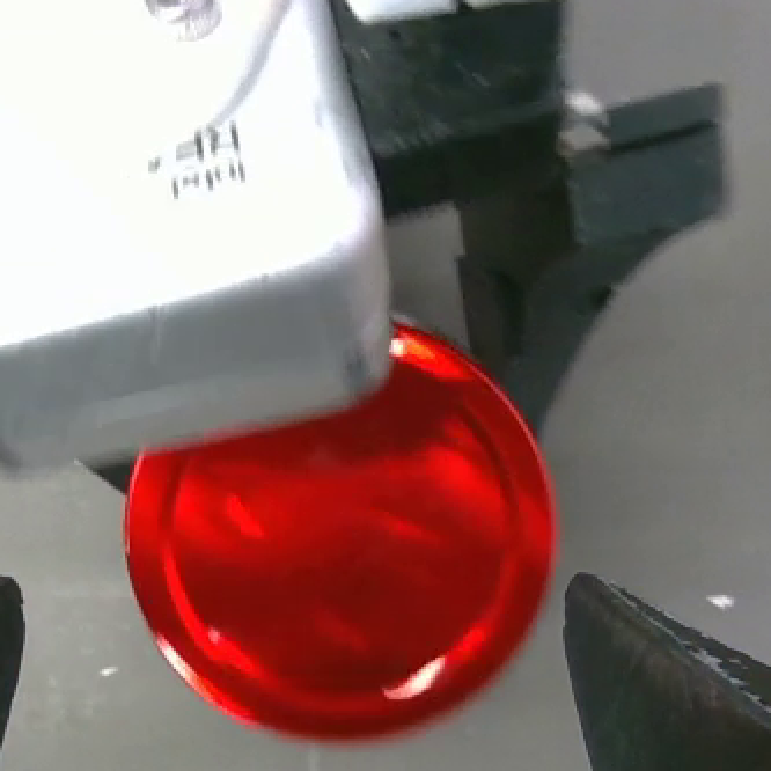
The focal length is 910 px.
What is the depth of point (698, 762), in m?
0.100
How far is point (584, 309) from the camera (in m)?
0.165
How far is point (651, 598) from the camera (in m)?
0.261
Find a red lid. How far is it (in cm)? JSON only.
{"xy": [339, 573], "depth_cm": 13.5}
